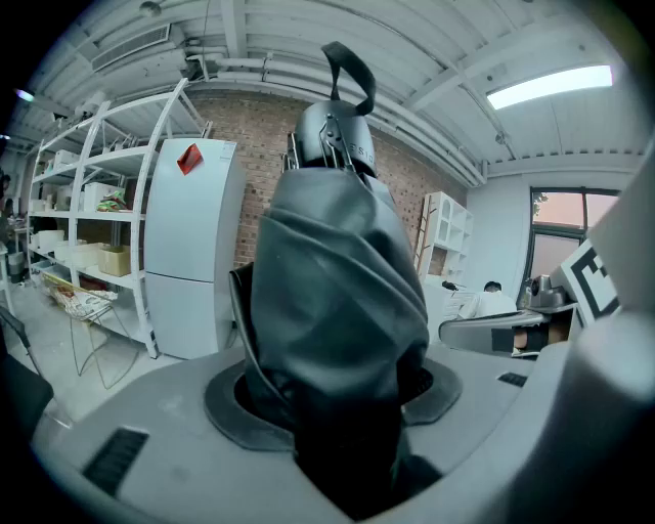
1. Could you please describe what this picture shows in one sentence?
A wide-angle view of a workshop-like room with a folded black umbrella with a strap loop up close in the middle, and white shelves, a fridge and a brick wall behind it.
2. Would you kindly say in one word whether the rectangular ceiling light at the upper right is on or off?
On
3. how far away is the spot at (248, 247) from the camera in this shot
1.3 metres
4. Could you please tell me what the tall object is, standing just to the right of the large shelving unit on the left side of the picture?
A white refrigerator
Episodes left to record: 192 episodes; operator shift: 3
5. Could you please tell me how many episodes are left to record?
192 episodes
